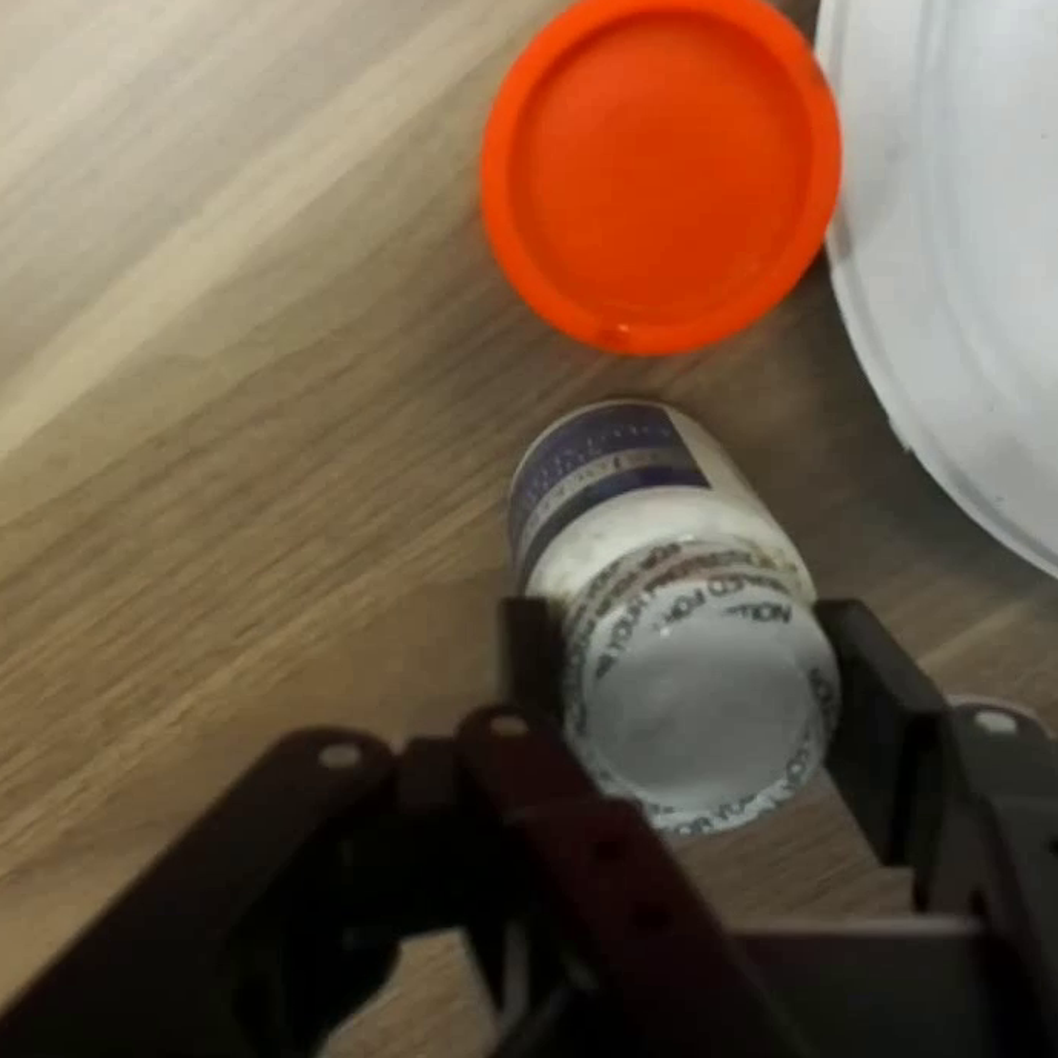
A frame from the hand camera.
the white bottle z distance from camera:
152 mm.
gripper opening for the white bottle:
37 mm.
